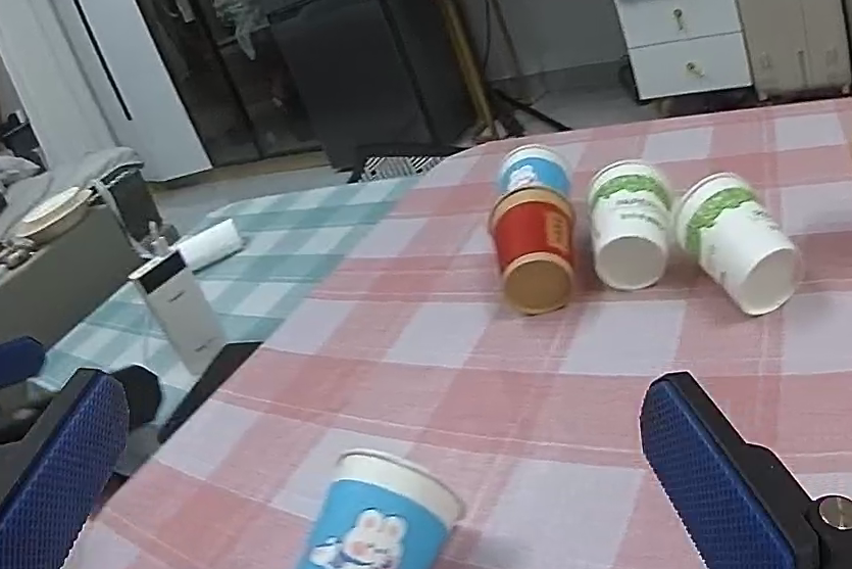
distance from camera to the blue cup @ x=386, y=520 = 0.273 metres.
the red cup @ x=534, y=225 longest visible dimension = 0.101 metres.
the red cup @ x=534, y=225 est. width = 0.059 metres.
the red cup @ x=534, y=225 ↔ the blue cup @ x=386, y=520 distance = 0.268 metres.
